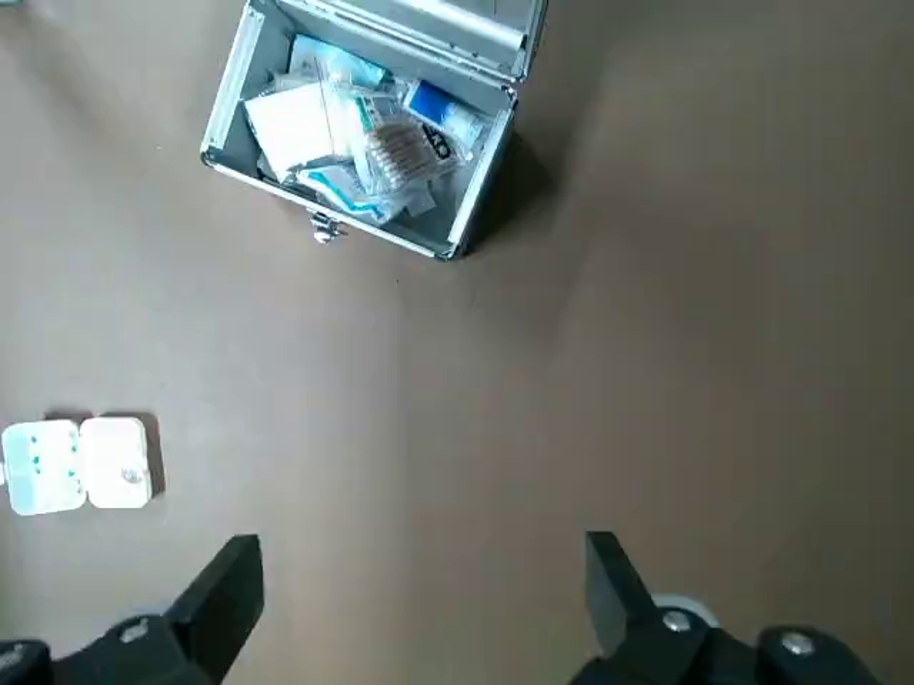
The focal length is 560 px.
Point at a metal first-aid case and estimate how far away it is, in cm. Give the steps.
Location: (471, 49)
Edge pixels: (228, 59), (506, 142)
Span in the image = √((506 − 228)² + (142 − 59)²) = 290 px
Real span ≈ 25.9 cm
Depth = focal length × real span ÷ span in the image = 560 × 25.9 ÷ 290 = 50.0 cm
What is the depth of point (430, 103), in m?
0.54
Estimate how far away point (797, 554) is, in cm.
62.5
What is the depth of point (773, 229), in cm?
57.8
